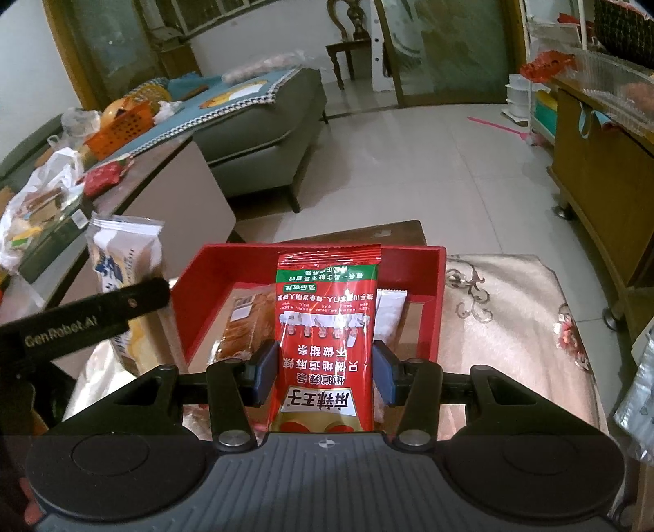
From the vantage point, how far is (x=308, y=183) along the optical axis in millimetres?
1097

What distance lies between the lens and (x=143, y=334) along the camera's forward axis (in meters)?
0.176

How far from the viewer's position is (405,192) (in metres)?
0.918

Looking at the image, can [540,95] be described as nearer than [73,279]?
No

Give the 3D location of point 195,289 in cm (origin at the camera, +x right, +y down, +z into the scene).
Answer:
(-15.6, 1.4, 34.4)

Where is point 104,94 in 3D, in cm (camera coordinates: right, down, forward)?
(-174.0, -143.4, 158.4)

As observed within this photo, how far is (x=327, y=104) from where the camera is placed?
1838mm

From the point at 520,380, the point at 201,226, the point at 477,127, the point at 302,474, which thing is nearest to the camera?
the point at 302,474

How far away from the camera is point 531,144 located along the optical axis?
93.8 cm

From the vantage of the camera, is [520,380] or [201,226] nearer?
[520,380]

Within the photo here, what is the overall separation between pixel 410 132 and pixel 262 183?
769 millimetres

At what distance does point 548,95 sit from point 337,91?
5.757 ft

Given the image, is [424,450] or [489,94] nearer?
[424,450]

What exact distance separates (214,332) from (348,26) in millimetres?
2840

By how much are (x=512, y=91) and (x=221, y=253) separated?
146.6 centimetres

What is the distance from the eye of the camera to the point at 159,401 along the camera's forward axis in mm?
64

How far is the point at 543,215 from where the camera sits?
2.250ft

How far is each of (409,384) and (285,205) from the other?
0.989 metres

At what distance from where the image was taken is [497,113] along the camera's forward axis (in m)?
1.205

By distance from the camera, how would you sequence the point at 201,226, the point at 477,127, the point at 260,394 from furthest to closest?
the point at 477,127 > the point at 201,226 > the point at 260,394

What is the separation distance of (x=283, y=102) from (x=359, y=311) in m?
0.781

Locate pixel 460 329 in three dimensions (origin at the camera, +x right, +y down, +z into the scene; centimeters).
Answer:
(12.8, 5.0, 26.8)

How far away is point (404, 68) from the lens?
1388mm
